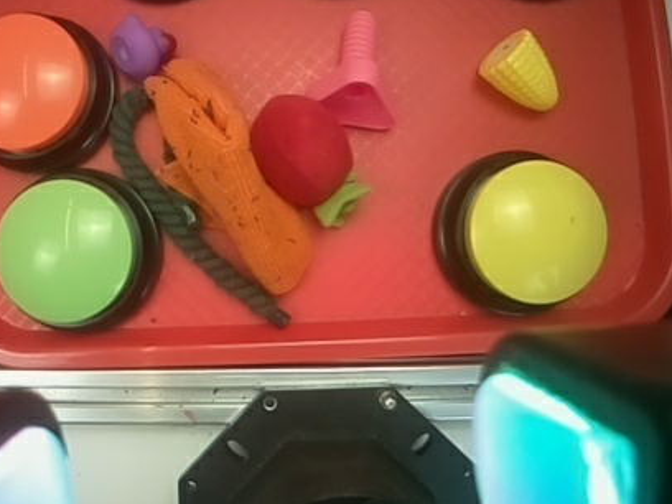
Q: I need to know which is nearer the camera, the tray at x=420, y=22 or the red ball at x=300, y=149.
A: The red ball.
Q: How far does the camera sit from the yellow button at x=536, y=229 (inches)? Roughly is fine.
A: 11 inches from the camera.
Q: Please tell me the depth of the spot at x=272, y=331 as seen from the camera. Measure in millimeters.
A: 299 millimeters.
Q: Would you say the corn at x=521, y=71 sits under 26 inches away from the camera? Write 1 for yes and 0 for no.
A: 1
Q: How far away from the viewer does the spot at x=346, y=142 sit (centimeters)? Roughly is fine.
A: Its depth is about 27 centimeters.
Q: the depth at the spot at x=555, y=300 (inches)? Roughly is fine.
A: Around 11 inches.
